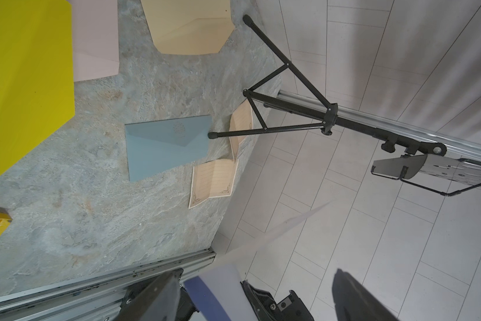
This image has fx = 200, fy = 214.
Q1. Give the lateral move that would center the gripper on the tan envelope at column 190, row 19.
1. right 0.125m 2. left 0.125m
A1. 2

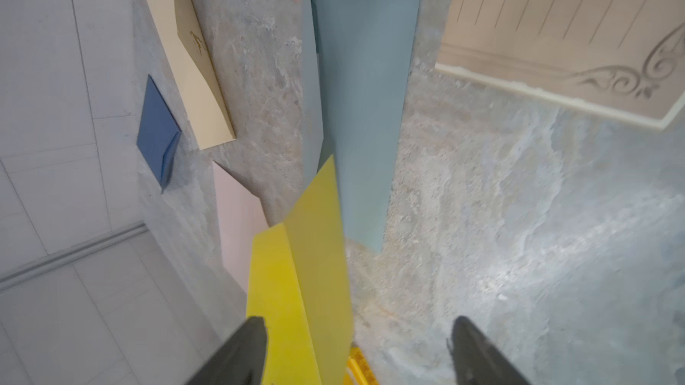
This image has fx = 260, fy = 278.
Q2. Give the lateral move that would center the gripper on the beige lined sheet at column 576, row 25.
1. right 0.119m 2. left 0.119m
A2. 1

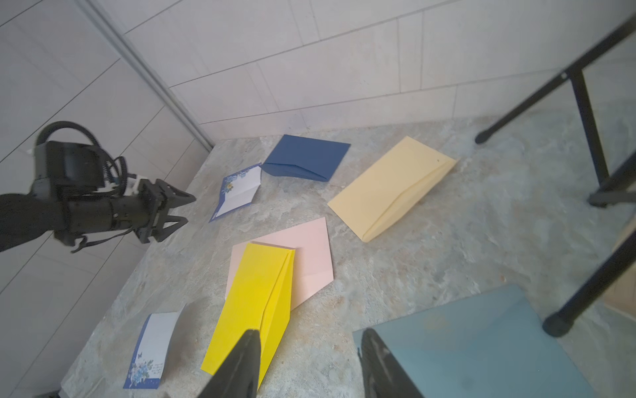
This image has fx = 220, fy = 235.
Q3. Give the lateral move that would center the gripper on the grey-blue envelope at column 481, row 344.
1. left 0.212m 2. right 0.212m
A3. 2

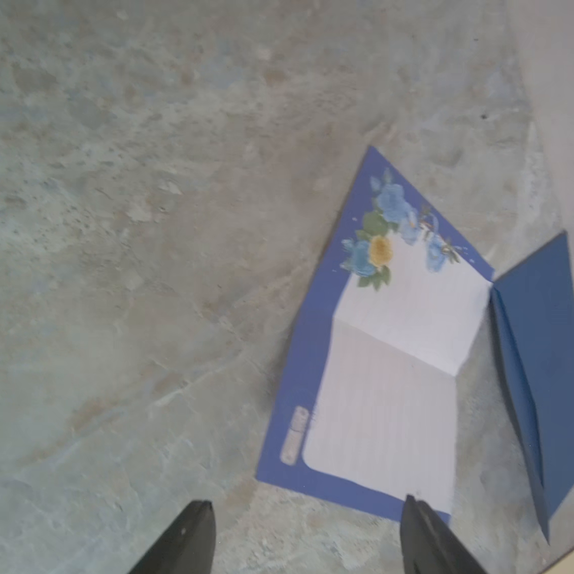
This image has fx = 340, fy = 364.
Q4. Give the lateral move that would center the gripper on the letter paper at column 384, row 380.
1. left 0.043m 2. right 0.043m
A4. 2

